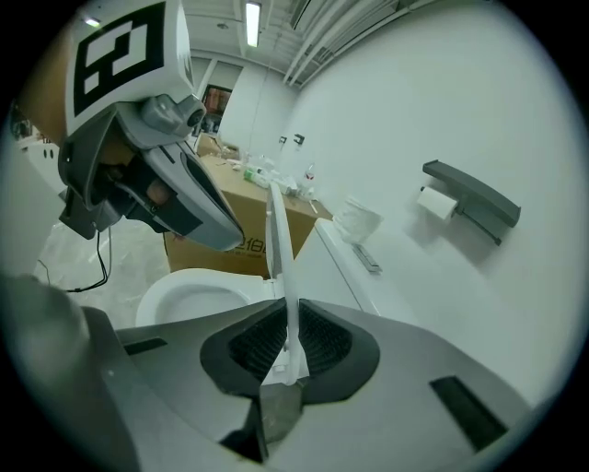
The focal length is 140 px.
Prompt: Check whether the distance from the camera to the spot at pixel <296, 165> exceeds 94 in.
a. No b. Yes
Response: a

Prompt: I'm wondering how far the spot at pixel <340, 190> is from the spot at pixel <319, 260>.
a. 21.8 in b. 11.9 in c. 39.9 in
Response: a

Prompt: I need the actual distance from the spot at pixel <212, 151> to the spot at pixel <296, 165>, not the on-screen one.
a. 68.0 in b. 109.6 in
Response: a

Prompt: Along the viewing direction, how far away is the spot at pixel <367, 147>?
a. 46.3 in b. 12.5 in c. 24.1 in
Response: c

Prompt: Which one is closer to the lens, the spot at pixel <201, 134> or the spot at pixel <367, 233>, in this image?
a. the spot at pixel <367, 233> b. the spot at pixel <201, 134>
Response: a

Prompt: Out of the spot at pixel <319, 260> and the spot at pixel <340, 190>, which one is the farther away?
a. the spot at pixel <340, 190> b. the spot at pixel <319, 260>
Response: a

Prompt: How distant is the spot at pixel <367, 233> from the spot at pixel <201, 134>?
a. 123.6 in b. 183.7 in c. 273.1 in d. 83.1 in
Response: a

Prompt: distance camera the spot at pixel <212, 151>
a. 81.2 in b. 42.2 in
Response: a

